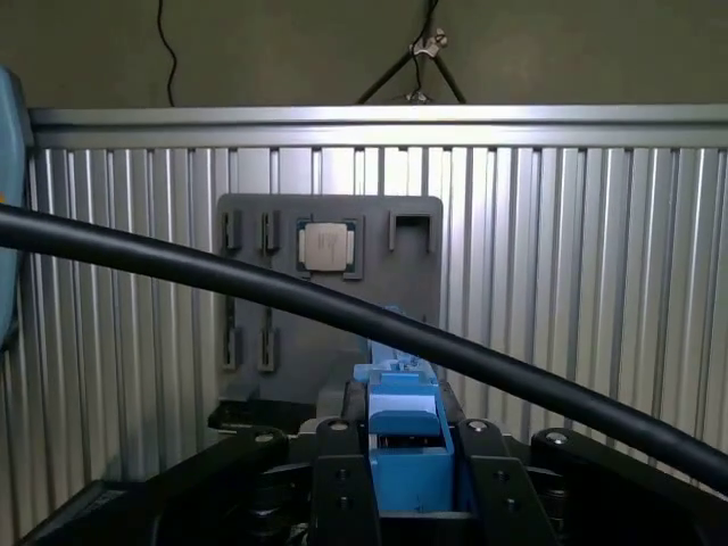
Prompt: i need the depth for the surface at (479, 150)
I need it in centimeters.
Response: About 40.5 centimeters.

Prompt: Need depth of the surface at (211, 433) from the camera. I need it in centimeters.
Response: Close to 44.3 centimeters.

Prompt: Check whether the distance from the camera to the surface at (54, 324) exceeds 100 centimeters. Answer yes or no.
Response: no

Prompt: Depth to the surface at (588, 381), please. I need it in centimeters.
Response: 41.7 centimeters or so.

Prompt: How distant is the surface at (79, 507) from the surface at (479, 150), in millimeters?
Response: Best guess: 496 millimeters.

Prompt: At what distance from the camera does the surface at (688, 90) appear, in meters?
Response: Roughly 1.212 meters.

